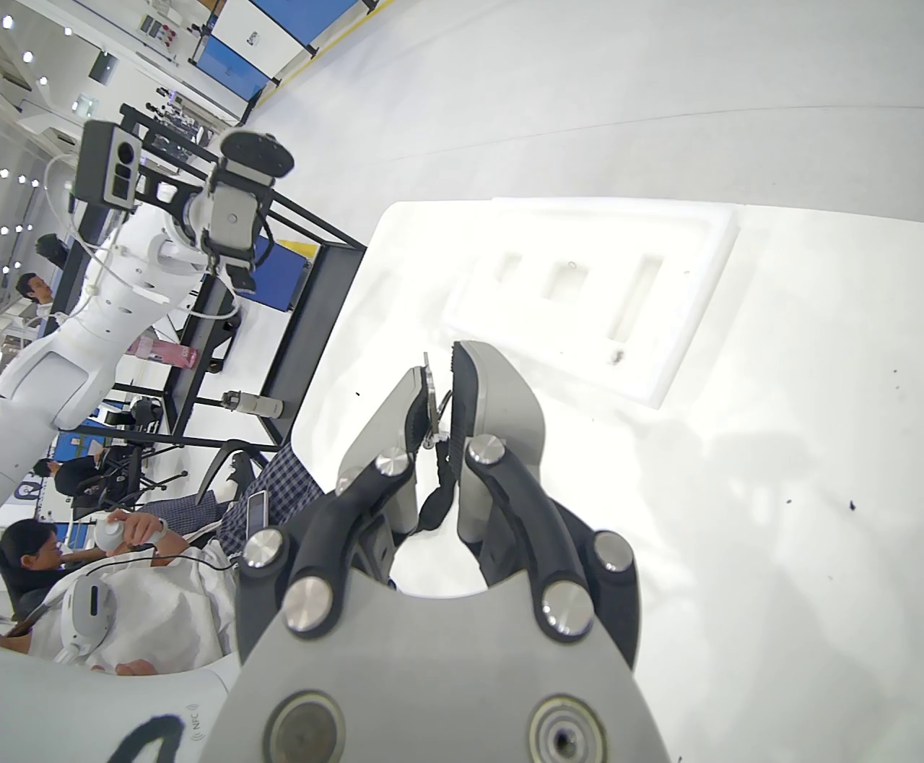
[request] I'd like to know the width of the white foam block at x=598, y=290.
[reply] 20.9 centimetres
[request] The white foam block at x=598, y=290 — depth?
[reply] 38.8 centimetres
